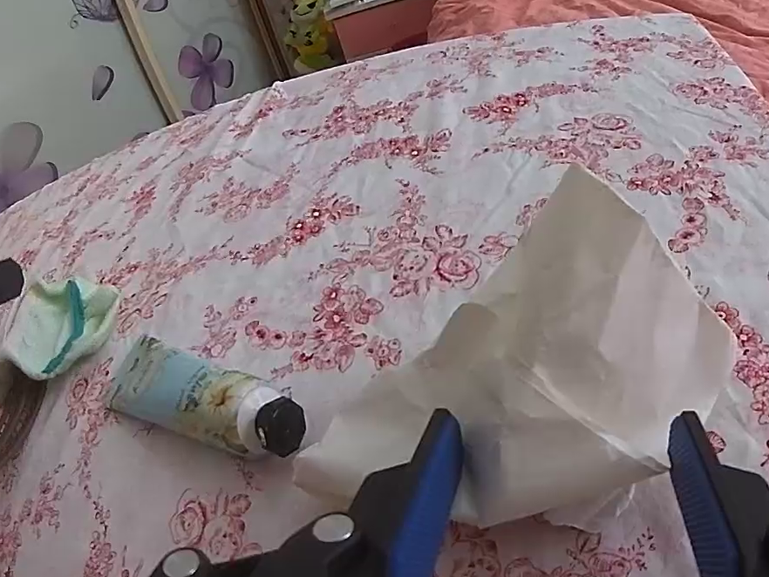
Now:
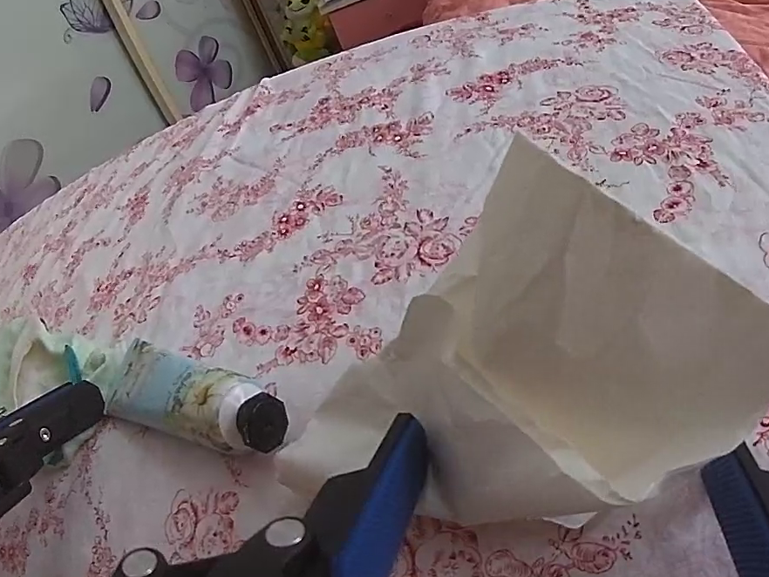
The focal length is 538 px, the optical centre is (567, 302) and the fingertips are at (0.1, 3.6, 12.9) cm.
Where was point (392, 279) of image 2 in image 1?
[411, 292]
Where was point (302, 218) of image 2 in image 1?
[317, 225]
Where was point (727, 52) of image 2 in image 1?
[739, 88]
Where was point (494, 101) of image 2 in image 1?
[512, 123]
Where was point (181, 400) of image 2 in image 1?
[196, 399]
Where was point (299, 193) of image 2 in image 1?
[314, 201]
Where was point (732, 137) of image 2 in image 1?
[743, 172]
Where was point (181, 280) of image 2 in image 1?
[190, 278]
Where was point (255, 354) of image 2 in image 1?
[269, 358]
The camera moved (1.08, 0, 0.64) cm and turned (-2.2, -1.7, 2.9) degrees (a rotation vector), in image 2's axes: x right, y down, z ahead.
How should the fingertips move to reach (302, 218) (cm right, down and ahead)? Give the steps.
In image 1: (317, 225)
Lens distortion: too large to triangulate
Depth ~ 21.7 cm
Right of the camera ~ -11.8 cm
Down from the camera ~ -3.7 cm
From the fingertips = (right, down, depth) - fingertips = (-11.8, -3.7, 21.7) - (0.1, 3.6, 12.9) = (-11.9, -7.3, 8.8) cm
Between the fingers? no
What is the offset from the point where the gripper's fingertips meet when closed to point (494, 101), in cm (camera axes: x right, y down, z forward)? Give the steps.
In image 1: (512, 123)
Lens distortion: small
Without the rotation = (512, 123) rotated by (2.2, 1.7, -2.9) degrees = (518, 103)
Disparity in x = 518 - 494 = 24 px
Pixels from centre = 518 - 567 = -49 px
Depth = (focal length * move right - pixels from centre * move ahead) / disparity = (538 * 1.08 - (-49) * 0.64) / 24 = (581.04 - (-31.36)) / 24 = 612.4 / 24 = 25.5 cm
Right of the camera ~ -3.6 cm
Down from the camera ~ -10.1 cm
From the fingertips = (right, down, depth) - fingertips = (-3.6, -10.1, 25.5) - (0.1, 3.6, 12.9) = (-3.7, -13.7, 12.6) cm
Between the fingers? no
